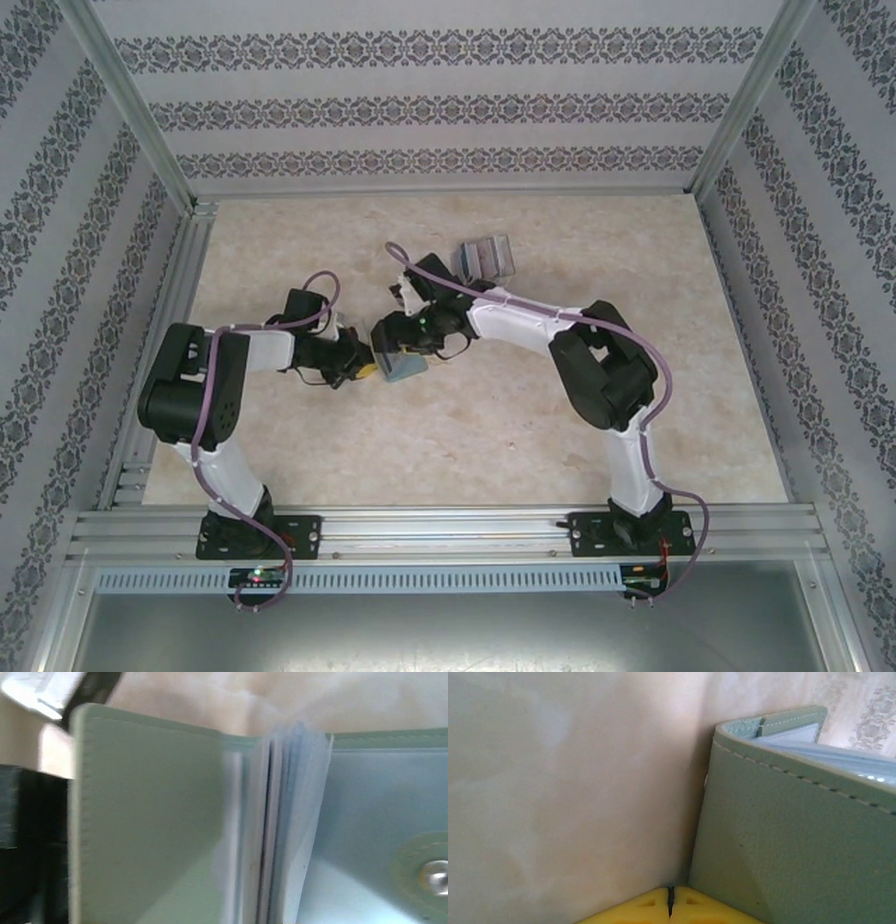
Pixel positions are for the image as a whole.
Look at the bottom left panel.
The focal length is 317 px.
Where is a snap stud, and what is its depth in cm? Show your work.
Position in the image: (436, 875)
Edge pixels: (434, 861), (434, 893)
Apparent size = 893 − 861 = 32 px
Physical size ≈ 1.1 cm
Depth = focal length × physical size / apparent size = 317 × 1.1 / 32 = 10.9 cm
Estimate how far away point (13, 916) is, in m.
0.111
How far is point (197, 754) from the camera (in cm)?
11.0
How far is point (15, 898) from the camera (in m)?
0.099
